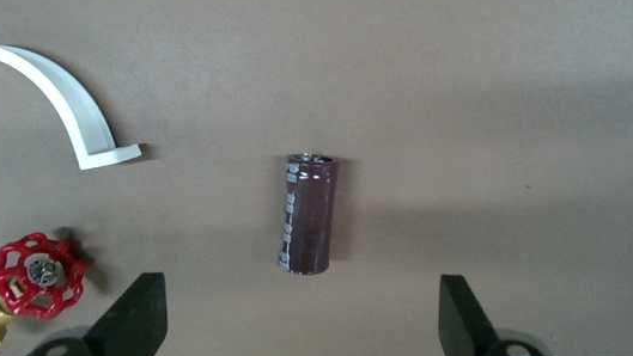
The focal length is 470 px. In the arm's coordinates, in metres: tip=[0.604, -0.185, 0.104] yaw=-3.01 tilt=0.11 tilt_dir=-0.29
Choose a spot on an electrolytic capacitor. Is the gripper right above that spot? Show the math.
Electrolytic capacitor: at (310, 213)
Where the gripper would land: (328, 232)
Error right in the picture ≈ -0.008 m
Error up in the picture ≈ 0.012 m
Picture right, in the arm's axes = (cos(yaw), sin(yaw)) = (cos(-3.01), sin(-3.01)) = (-0.991, -0.131)
Picture up, in the arm's axes = (-sin(yaw), cos(yaw)) = (0.131, -0.991)
Move = error right * picture right + error up * picture up = -0.008 * (-0.991, -0.131) + 0.012 * (0.131, -0.991) = (0.009, -0.011) m
Goal = tip + move = (0.604, -0.185) + (0.009, -0.011) = (0.613, -0.196) m
Distance to move = sqrt(0.009^2 + (-0.011)^2) = 0.014 m
Lined up (within 0.02 m)? 0.014 < 0.02, so yes
